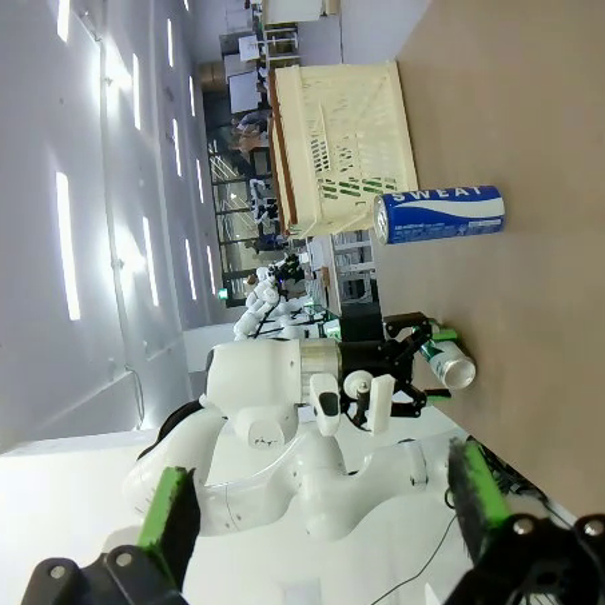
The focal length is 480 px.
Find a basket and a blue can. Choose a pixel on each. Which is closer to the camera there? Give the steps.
Basket: at (343, 126), depth ≈ 68.9 cm
Blue can: at (426, 214), depth ≈ 45.7 cm
Depths: 45.7 < 68.9
Answer: blue can
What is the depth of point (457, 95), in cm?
51.6
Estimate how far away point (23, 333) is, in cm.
231.9
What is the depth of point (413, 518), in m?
1.865
